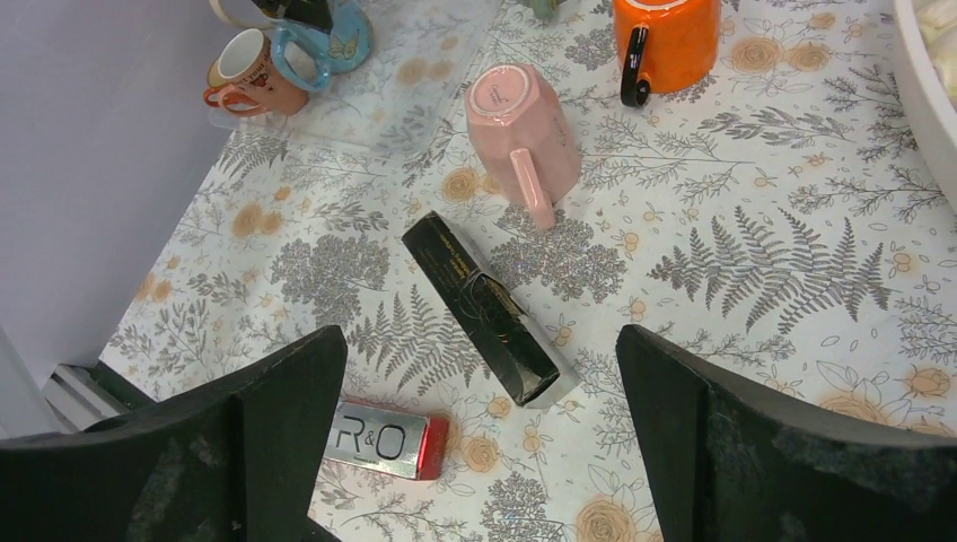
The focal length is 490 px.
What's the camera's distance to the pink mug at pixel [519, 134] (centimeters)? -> ~36.5 cm
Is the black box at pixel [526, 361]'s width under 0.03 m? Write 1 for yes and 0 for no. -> 0
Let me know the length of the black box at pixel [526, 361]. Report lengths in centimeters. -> ~19.0 cm
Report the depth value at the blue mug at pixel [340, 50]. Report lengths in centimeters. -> ~58.3 cm
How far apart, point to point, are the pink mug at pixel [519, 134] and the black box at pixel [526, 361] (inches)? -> ~6.6 in
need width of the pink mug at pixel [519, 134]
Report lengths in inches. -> ~2.9 in
